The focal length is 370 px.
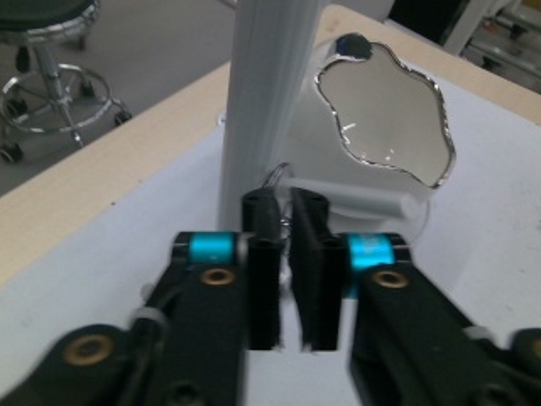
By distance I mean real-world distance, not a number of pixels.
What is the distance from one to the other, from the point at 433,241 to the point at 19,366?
0.30m

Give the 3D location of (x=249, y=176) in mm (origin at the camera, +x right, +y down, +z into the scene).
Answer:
(-6, -8, 109)

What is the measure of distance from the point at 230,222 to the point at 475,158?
0.34 m

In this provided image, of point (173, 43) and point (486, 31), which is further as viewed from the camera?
point (486, 31)

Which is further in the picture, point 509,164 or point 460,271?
point 509,164

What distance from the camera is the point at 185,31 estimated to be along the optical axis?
5.219ft

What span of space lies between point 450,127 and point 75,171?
0.38m

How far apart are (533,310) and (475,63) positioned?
73.25 inches

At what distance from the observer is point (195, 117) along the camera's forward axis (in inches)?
14.59

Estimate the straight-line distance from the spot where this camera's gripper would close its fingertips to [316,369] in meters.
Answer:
0.15

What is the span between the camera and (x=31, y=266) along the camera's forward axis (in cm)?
23.0

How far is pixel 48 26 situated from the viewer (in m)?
0.73

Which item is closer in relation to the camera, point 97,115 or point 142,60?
point 97,115

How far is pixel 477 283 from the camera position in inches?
11.42

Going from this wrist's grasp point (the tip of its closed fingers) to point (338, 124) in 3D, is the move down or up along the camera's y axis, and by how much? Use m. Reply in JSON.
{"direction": "up", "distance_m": 0.053}

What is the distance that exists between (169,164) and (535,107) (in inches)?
18.89

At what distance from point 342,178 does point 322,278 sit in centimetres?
15.5

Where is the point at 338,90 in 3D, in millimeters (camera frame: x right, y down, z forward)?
(50, -83, 274)

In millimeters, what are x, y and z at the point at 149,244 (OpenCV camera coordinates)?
(-86, 29, 255)

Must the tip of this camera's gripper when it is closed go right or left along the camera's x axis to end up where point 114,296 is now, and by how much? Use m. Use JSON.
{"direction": "left", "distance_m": 0.102}

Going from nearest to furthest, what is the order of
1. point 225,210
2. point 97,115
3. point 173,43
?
1. point 225,210
2. point 97,115
3. point 173,43

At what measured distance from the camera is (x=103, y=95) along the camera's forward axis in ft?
3.98

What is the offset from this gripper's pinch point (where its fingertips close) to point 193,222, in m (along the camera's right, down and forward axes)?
(-0.060, 0.007, 0.158)

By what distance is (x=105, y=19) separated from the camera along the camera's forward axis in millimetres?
1538

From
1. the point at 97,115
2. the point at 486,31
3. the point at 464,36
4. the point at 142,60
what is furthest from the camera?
the point at 486,31

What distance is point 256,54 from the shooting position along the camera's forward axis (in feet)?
0.30

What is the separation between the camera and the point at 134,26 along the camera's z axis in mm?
1546
